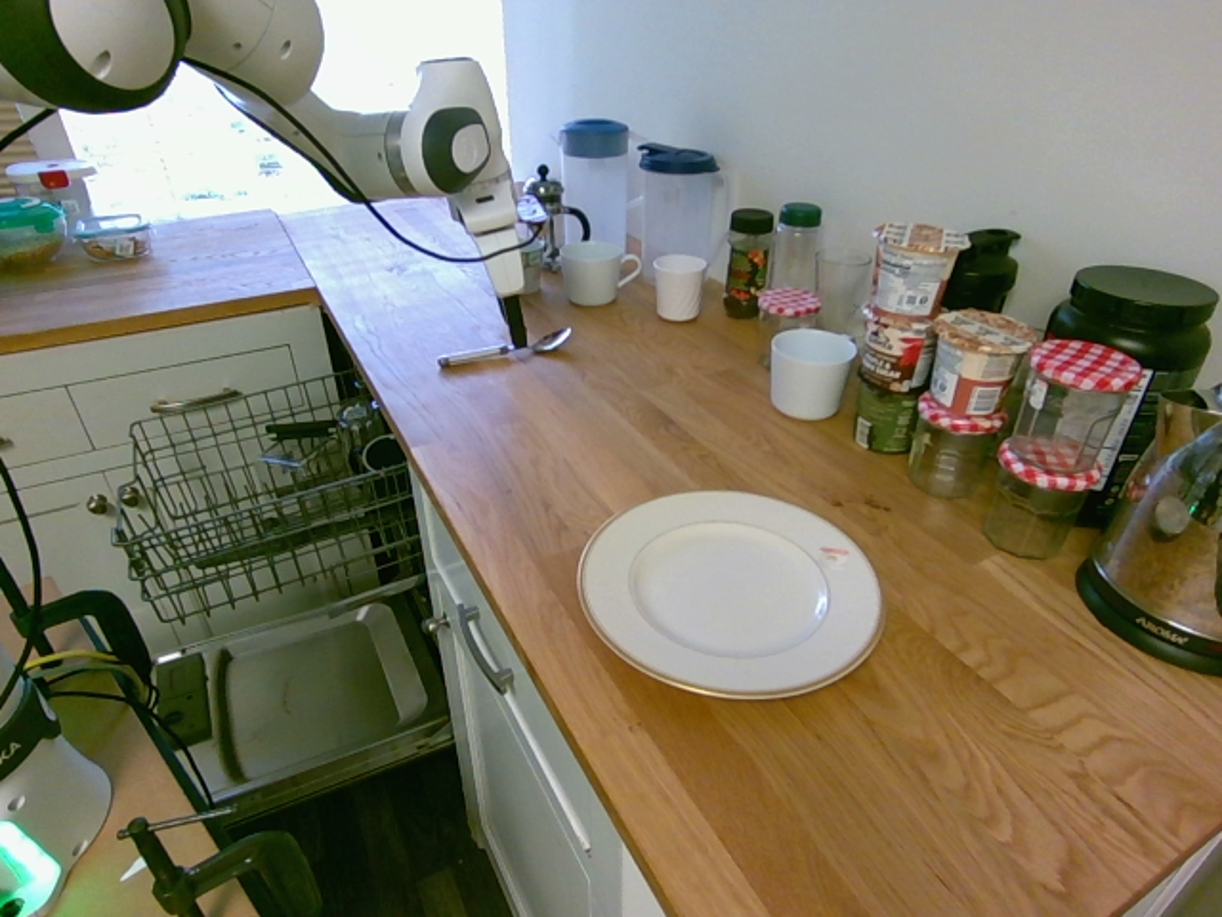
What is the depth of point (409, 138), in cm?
75.7
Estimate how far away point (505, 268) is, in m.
0.872
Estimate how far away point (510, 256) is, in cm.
86.8
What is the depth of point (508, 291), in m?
0.889
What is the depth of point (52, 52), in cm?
40.0
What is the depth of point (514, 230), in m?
0.866
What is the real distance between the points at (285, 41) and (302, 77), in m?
0.034
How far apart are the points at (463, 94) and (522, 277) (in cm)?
20.6
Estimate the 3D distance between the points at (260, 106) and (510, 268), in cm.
31.4
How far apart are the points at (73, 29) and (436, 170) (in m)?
0.390
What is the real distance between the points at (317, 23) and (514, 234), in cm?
31.2
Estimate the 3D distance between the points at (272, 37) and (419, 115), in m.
0.214
